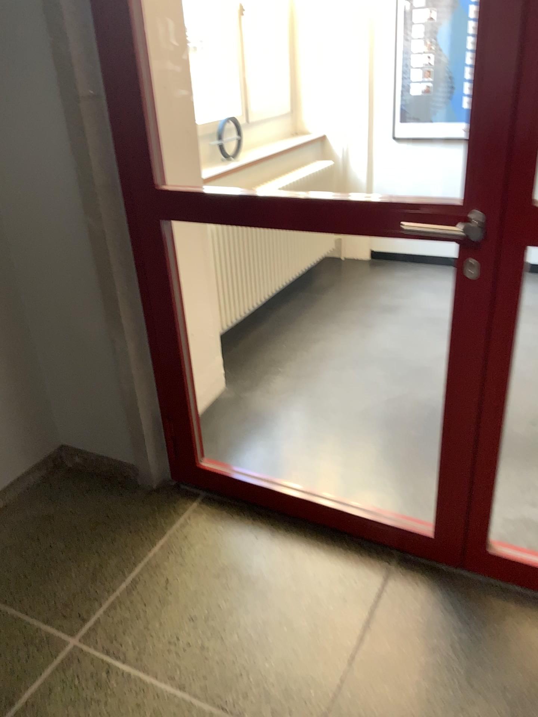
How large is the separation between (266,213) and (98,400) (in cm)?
104

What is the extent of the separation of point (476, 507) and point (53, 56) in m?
1.70

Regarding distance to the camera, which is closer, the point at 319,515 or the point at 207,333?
the point at 319,515

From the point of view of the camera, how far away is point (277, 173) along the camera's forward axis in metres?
3.72

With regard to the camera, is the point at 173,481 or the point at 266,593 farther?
the point at 173,481

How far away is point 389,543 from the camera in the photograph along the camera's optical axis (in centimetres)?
189

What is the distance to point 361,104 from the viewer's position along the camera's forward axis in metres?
3.98

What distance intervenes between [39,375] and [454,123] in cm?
295

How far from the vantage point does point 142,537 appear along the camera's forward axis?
2.03 metres

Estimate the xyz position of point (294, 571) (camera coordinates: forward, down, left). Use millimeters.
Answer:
(1861, 668, -75)

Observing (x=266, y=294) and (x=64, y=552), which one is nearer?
(x=64, y=552)

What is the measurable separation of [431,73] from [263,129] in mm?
1094

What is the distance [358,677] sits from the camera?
1.53 m

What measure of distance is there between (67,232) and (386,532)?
139 centimetres

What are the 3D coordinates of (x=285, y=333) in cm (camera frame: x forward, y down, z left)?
(342, -13, -9)

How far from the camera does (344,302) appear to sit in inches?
148

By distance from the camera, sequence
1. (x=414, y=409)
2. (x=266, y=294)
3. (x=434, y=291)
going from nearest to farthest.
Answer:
(x=414, y=409) < (x=266, y=294) < (x=434, y=291)

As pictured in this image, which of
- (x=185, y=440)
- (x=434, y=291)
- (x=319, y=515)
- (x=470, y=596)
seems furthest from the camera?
(x=434, y=291)

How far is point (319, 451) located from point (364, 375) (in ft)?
2.15

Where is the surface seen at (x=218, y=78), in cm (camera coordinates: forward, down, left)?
(329, -153, 28)

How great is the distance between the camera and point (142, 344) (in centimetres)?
200

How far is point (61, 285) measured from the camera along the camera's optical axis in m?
2.05

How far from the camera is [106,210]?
1777 millimetres
